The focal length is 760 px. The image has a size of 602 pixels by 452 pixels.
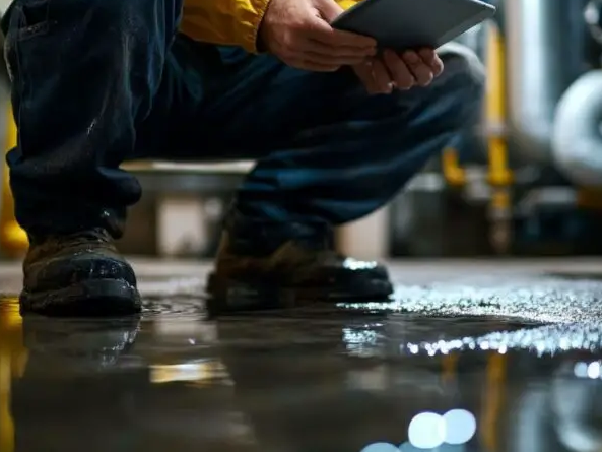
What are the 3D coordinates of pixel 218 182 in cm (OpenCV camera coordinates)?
(-32, -17, 305)

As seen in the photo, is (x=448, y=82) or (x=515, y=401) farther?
(x=448, y=82)

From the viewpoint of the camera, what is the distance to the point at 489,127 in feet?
9.11

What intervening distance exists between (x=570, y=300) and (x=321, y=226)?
36 cm

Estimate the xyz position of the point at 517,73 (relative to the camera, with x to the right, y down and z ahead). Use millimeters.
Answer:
(773, -546, 2692)

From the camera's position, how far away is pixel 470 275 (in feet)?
4.95

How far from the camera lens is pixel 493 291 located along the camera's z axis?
104 cm

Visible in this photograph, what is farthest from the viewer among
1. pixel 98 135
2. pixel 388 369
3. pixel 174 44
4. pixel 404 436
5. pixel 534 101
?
pixel 534 101

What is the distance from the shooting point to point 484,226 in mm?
3132

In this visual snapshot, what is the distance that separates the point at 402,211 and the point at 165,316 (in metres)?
2.37

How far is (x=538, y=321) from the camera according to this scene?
0.65m

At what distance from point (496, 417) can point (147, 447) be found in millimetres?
149

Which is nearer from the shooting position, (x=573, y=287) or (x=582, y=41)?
(x=573, y=287)

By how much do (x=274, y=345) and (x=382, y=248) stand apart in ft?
7.86

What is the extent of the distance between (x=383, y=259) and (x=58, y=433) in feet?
8.17

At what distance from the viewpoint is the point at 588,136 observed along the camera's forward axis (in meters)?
2.39

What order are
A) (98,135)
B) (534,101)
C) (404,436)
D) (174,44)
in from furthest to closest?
(534,101) > (174,44) > (98,135) > (404,436)

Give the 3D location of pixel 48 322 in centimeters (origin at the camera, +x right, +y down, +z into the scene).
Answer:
(-22, 9, 70)

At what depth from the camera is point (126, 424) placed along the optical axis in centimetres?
34

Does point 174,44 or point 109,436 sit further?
point 174,44

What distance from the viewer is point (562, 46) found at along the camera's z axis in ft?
9.16

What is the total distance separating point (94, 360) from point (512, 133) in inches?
96.7

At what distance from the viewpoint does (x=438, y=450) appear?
291 mm
